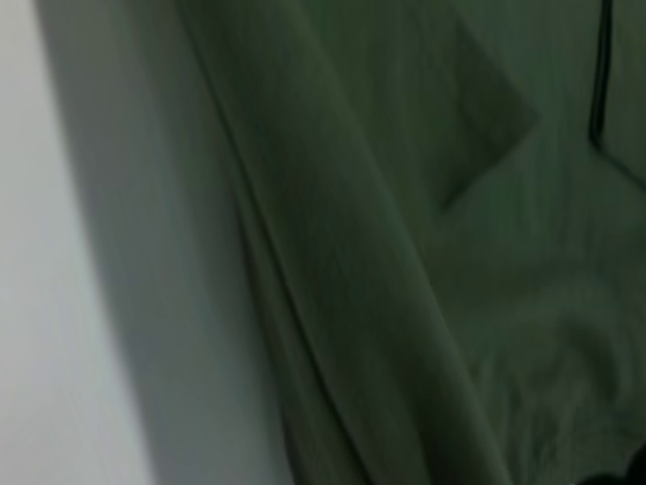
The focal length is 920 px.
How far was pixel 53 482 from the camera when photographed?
0.246 meters

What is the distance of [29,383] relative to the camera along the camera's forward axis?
0.239 m

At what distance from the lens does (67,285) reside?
24.9 cm

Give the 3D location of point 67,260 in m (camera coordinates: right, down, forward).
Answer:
(-0.068, 0.005, 0.249)

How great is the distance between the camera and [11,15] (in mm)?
235

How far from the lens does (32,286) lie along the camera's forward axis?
0.240 metres

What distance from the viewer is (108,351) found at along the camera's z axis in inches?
10.23

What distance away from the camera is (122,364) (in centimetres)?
26.4

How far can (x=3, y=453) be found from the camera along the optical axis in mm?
234

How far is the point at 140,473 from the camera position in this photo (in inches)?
10.60
